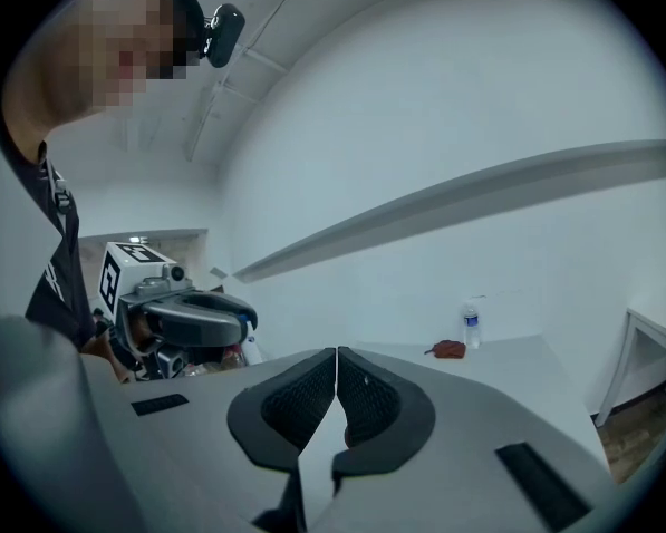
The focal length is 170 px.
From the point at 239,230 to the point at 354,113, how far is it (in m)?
1.195

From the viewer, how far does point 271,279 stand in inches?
50.74

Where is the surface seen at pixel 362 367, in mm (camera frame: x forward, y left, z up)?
(80, -15, -53)

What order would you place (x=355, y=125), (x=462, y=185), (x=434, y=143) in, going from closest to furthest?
(x=434, y=143) < (x=462, y=185) < (x=355, y=125)

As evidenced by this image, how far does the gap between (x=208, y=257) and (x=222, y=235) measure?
290 millimetres

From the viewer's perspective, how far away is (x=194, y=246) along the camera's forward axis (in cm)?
281.2

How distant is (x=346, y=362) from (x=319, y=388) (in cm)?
2.2

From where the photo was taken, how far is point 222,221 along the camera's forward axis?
5.094 ft

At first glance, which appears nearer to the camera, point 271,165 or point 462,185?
point 462,185

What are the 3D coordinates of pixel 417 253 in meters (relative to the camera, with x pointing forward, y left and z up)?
(0.667, -0.357, 0.054)

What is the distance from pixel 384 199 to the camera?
574mm

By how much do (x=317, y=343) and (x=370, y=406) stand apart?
1.120 m

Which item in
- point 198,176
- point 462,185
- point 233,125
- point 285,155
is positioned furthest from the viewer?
point 198,176

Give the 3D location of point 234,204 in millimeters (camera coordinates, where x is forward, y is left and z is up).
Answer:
(1326, 874, 553)

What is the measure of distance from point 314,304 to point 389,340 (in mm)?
497

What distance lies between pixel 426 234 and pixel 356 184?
350 millimetres

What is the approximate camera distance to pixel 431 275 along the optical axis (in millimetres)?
647

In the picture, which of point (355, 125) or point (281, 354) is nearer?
point (355, 125)

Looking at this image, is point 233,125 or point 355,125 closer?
point 355,125

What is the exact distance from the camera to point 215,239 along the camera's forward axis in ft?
5.088

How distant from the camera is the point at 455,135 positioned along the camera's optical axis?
398 millimetres

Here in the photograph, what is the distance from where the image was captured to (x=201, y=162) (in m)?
1.475

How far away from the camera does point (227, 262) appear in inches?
62.60
